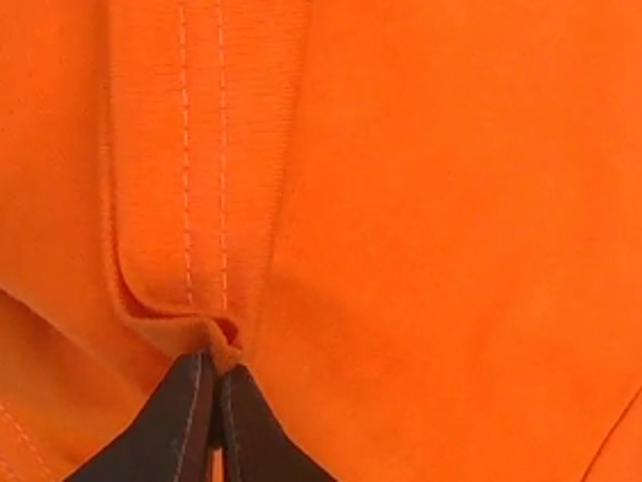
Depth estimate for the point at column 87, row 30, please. 17.7 cm.
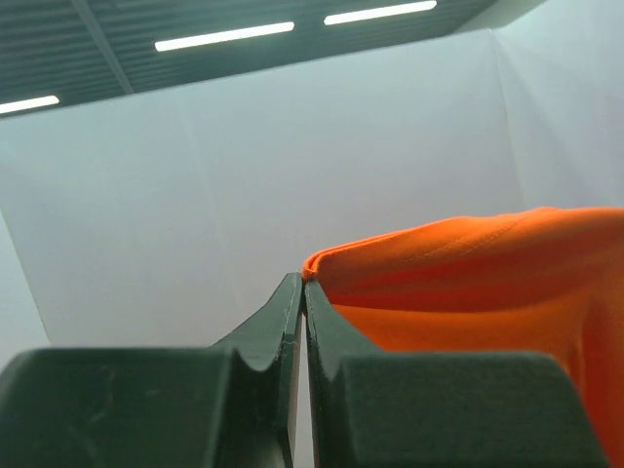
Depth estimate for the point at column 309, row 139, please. 89.6 cm.
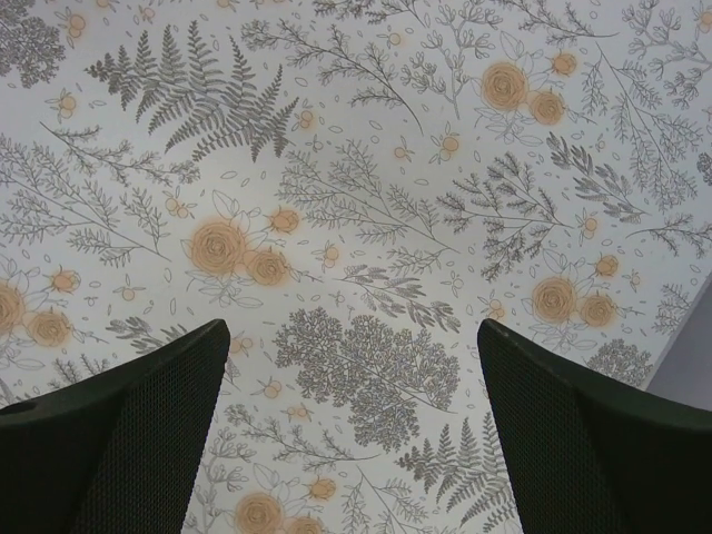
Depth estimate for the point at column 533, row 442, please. 10.3 cm.
